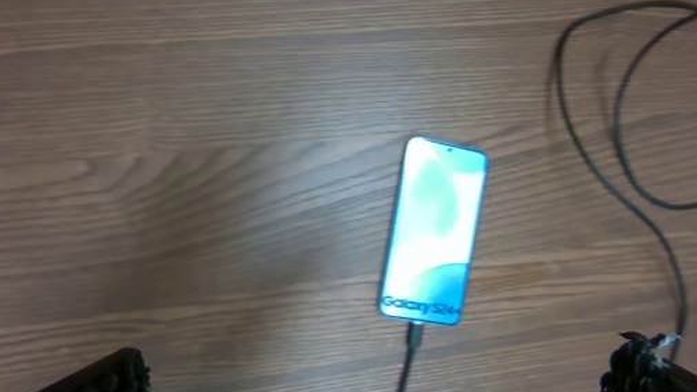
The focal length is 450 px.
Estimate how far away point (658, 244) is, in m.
0.448
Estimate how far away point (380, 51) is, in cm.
39.5
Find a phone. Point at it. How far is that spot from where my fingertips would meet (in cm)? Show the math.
Where the fingertips would meet: at (360, 373), depth ~ 9.5 cm
Phone: at (442, 165), depth ~ 39.6 cm
Ahead = object depth - fingertip depth = 39.6 - 9.5 = 30.1 cm
Right of the fingertips ~ 6.9 cm
Down from the fingertips ~ -7.7 cm
Total distance = sqrt(ahead**2 + right**2 + down**2) = sqrt(30.1**2 + 6.9**2 + (-7.7)**2) = 31.8 cm
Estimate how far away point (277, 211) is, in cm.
37.9
